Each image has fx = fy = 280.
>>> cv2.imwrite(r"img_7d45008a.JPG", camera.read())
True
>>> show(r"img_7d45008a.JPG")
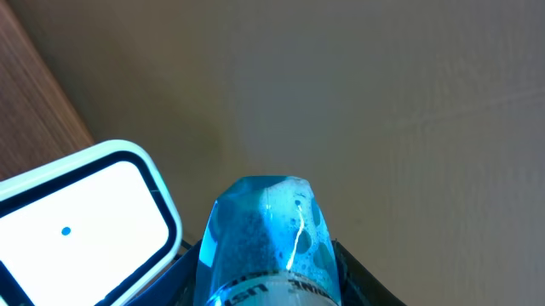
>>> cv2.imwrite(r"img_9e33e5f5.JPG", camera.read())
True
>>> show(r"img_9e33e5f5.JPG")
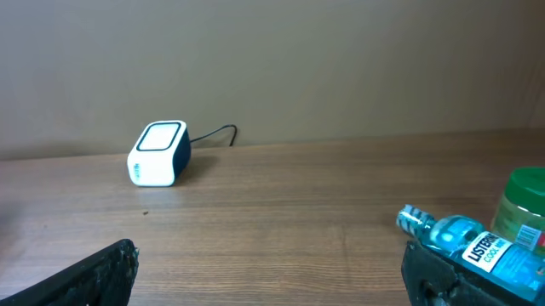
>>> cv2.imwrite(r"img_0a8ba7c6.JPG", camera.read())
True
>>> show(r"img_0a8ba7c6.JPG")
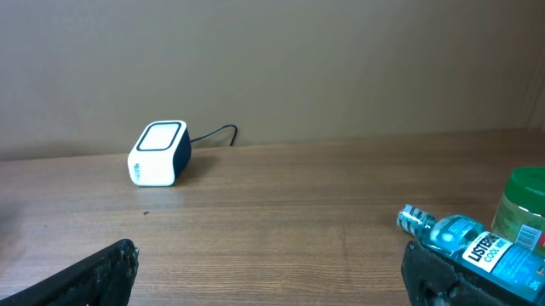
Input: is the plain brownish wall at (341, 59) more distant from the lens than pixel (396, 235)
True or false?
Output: True.
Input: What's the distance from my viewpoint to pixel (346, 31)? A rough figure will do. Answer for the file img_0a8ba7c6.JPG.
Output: The camera sees pixel (346, 31) at a depth of 528 millimeters.
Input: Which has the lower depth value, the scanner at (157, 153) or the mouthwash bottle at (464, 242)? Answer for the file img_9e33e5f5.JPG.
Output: Of the scanner at (157, 153) and the mouthwash bottle at (464, 242), the lower depth value goes to the mouthwash bottle.
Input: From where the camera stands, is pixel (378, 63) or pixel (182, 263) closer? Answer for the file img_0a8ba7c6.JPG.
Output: Between pixel (378, 63) and pixel (182, 263), the one that comes first in depth is pixel (182, 263).
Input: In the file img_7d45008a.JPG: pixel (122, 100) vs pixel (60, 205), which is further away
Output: Of pixel (122, 100) and pixel (60, 205), the one farther from the camera is pixel (122, 100).
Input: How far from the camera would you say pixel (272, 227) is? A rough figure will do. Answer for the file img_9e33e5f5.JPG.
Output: The camera sees pixel (272, 227) at a depth of 380 millimeters.
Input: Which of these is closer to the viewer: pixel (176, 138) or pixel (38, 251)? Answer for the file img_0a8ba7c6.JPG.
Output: Comparing pixel (176, 138) and pixel (38, 251), the smaller distance from the camera belongs to pixel (38, 251).
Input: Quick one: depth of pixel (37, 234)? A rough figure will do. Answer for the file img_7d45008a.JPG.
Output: Seen from the camera, pixel (37, 234) lies at a depth of 130 millimeters.
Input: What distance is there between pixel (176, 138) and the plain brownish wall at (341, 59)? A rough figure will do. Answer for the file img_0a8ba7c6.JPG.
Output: The estimated distance from the plain brownish wall at (341, 59) to pixel (176, 138) is 359 millimeters.
